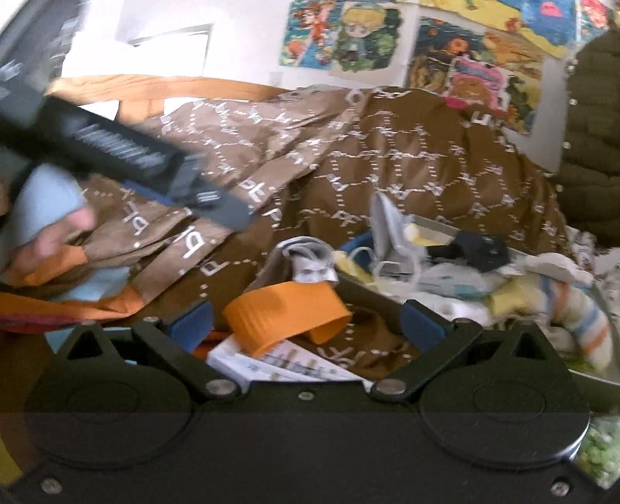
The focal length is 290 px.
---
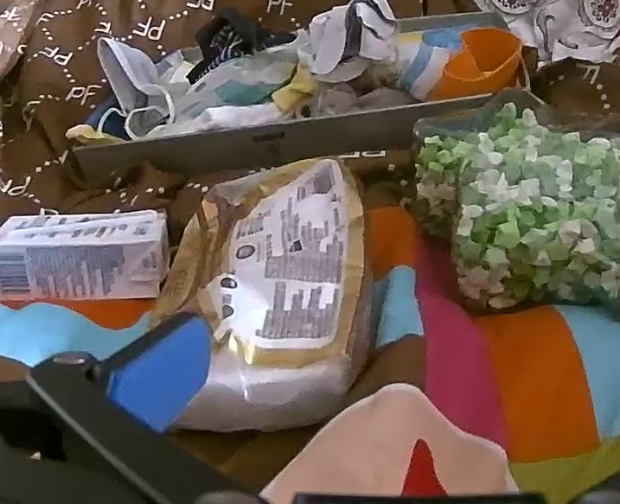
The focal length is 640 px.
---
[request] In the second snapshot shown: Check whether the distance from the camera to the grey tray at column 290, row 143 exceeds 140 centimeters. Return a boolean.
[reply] false
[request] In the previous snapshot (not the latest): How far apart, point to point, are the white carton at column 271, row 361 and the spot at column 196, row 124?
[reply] 40 centimeters
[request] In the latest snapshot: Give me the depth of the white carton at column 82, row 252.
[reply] 46 centimeters
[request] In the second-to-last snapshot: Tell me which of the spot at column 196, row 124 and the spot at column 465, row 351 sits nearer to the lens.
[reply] the spot at column 465, row 351
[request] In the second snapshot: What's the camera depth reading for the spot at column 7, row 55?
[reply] 65 centimeters
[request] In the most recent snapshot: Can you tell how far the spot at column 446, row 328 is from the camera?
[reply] 38 centimeters
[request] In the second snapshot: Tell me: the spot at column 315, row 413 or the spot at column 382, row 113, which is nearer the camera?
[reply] the spot at column 315, row 413
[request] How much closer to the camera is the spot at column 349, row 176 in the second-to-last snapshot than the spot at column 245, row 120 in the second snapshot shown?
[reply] 16 centimeters
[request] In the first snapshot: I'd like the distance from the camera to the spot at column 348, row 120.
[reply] 54 centimeters
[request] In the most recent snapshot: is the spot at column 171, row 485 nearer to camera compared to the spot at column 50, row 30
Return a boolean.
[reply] true
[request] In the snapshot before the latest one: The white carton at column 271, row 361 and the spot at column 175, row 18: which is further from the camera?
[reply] the spot at column 175, row 18
